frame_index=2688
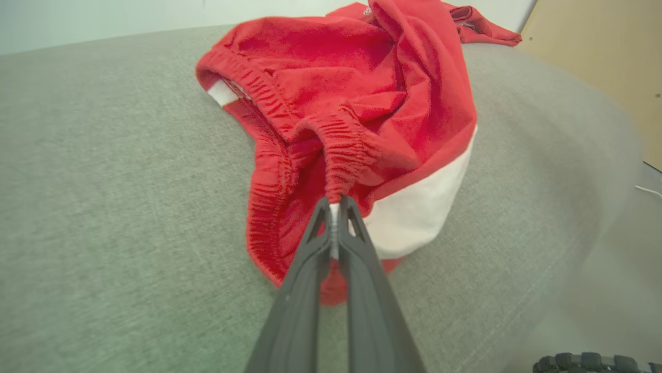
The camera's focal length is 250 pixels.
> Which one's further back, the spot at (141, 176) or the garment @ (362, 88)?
The garment @ (362, 88)
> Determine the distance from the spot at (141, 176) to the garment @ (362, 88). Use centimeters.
15.9 centimetres
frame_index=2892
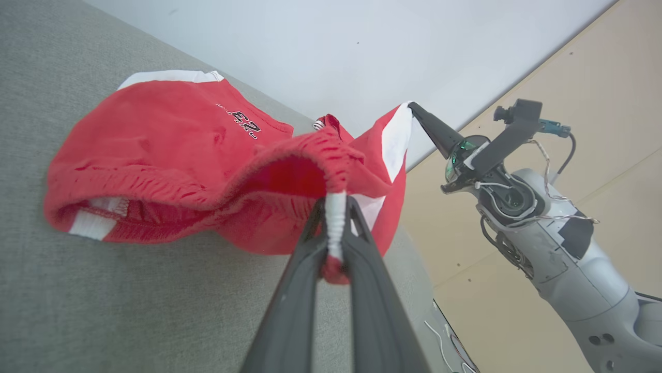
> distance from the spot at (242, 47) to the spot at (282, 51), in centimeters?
9.7 centimetres
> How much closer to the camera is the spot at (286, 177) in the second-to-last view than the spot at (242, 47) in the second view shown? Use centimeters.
42.7 centimetres
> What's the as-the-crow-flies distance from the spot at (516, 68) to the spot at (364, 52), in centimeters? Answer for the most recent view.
82.5 centimetres
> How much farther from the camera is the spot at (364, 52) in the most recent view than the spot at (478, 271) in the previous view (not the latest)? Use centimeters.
56.9 centimetres
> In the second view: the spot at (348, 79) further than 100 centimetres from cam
No
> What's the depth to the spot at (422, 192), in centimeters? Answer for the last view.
123.9 centimetres
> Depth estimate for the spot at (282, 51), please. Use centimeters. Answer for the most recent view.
61.2 centimetres
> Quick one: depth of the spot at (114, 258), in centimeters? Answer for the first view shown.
11.3 centimetres
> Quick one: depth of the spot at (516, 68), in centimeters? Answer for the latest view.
107.7 centimetres
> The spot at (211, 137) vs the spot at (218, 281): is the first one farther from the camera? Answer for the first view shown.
Yes
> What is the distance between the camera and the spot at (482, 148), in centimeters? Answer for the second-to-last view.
21.7 centimetres
